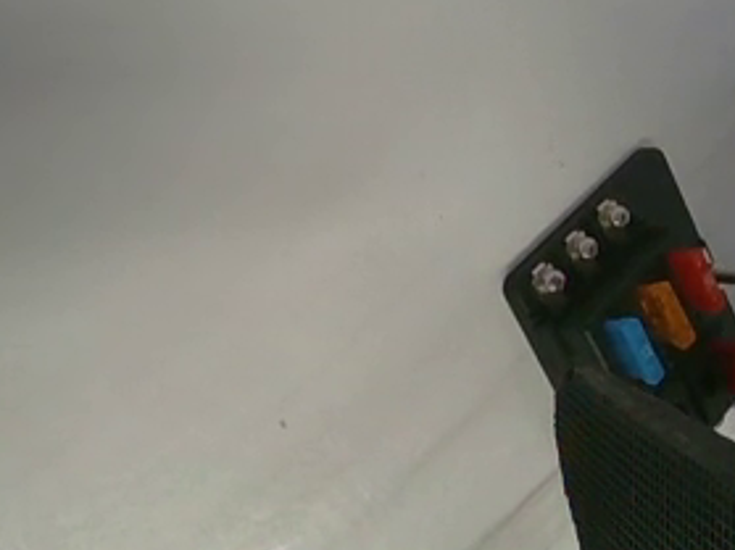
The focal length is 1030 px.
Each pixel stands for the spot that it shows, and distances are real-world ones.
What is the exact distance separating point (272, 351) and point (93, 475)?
0.050m

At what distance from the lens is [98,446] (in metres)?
0.218

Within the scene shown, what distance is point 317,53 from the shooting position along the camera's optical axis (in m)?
0.246

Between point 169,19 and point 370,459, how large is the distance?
11.7cm

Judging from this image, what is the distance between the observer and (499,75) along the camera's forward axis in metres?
0.279

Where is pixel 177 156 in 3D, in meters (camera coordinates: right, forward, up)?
(-0.042, 0.226, 0.026)

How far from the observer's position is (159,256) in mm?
224

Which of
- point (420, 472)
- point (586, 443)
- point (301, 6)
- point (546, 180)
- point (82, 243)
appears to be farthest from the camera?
point (546, 180)

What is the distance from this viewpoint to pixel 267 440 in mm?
243

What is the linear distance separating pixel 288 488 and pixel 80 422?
56mm

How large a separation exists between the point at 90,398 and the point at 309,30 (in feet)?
0.328

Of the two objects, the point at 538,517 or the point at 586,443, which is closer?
the point at 586,443

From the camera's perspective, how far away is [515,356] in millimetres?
286

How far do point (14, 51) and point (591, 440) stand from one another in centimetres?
13.9

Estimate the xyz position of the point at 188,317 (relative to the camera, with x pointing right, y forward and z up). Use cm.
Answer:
(-4.0, 22.9, -0.9)

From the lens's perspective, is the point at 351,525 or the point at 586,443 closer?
the point at 586,443

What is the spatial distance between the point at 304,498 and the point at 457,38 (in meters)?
0.123

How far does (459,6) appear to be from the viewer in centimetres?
27.0

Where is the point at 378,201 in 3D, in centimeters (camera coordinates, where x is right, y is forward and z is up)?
(0.2, 25.8, 1.8)

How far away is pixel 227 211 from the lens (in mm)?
234

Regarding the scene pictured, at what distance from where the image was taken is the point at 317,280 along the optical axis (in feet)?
0.815

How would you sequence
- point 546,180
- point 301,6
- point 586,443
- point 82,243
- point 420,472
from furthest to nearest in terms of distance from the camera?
point 546,180
point 420,472
point 301,6
point 82,243
point 586,443

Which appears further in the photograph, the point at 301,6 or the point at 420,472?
the point at 420,472
